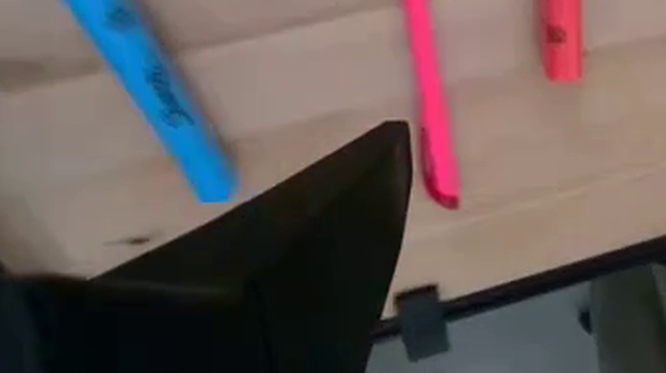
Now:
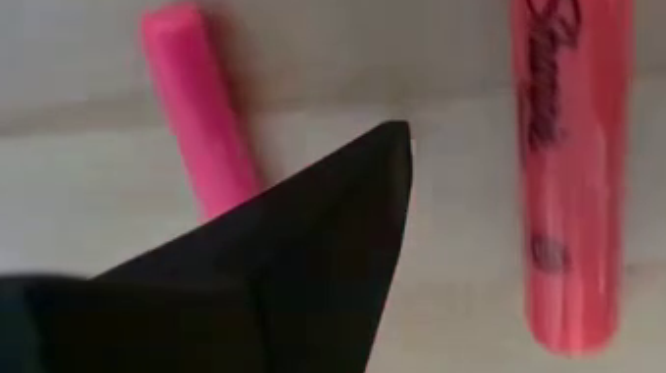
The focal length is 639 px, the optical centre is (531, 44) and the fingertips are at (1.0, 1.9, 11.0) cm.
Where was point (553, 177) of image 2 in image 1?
[559, 0]
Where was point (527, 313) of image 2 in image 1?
[544, 68]
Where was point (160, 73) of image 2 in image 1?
out of view
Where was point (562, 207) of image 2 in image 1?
[563, 13]
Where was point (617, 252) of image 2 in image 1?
[582, 39]
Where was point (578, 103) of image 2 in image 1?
out of view
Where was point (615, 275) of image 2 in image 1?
[583, 49]
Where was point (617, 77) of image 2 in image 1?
out of view
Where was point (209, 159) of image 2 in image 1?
[423, 16]
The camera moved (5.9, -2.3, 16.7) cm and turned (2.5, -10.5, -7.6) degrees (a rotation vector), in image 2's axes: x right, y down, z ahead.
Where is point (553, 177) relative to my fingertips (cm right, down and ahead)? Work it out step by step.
Same point in image 1: (559, 0)
Lens distortion: small
With the camera's turn undone = (559, 0) rotated by (-2.5, 10.5, 7.6) degrees = (682, 39)
Parallax in y = 39 - 177 = -138 px
Pixels from centre = 39 - 44 = -5 px
Depth = (focal length · move down - pixels from centre · move ahead) / parallax = (639 · (-2.3) - (-5) · 16.7) / (-138) = (-1469.7 - (-83.5)) / (-138) = -1386.2 / (-138) = 10.0 cm
Right of the camera = (x - centre x) · depth / focal length = (553 - 531) · 10.0 / 639 = 0.3 cm
Down from the camera = (y - centre y) · depth / focal length = (177 - 44) · 10.0 / 639 = 2.1 cm
Offset = (right, down, depth) - fingertips = (0.3, 2.1, 10.0) - (1.0, 1.9, 11.0) = (-0.7, 0.2, -1.0) cm
If I closed now, would that point be between the fingertips? yes
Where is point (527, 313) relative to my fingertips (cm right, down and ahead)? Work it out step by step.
Same point in image 1: (544, 68)
Lens distortion: small
With the camera's turn undone = (544, 68) rotated by (-2.5, 10.5, 7.6) degrees = (658, 106)
Parallax in y = 106 - 313 = -207 px
Pixels from centre = 106 - 44 = 62 px
Depth = (focal length · move down - pixels from centre · move ahead) / parallax = (639 · (-2.3) - 62 · 16.7) / (-207) = (-1469.7 - 1035.4) / (-207) = -2505.1 / (-207) = 12.1 cm
Right of the camera = (x - centre x) · depth / focal length = (527 - 531) · 12.1 / 639 = -0.1 cm
Down from the camera = (y - centre y) · depth / focal length = (313 - 44) · 12.1 / 639 = 5.1 cm
Offset = (right, down, depth) - fingertips = (-0.1, 5.1, 12.1) - (1.0, 1.9, 11.0) = (-1.1, 3.2, 1.1) cm
If I closed now, would that point be between the fingertips? no
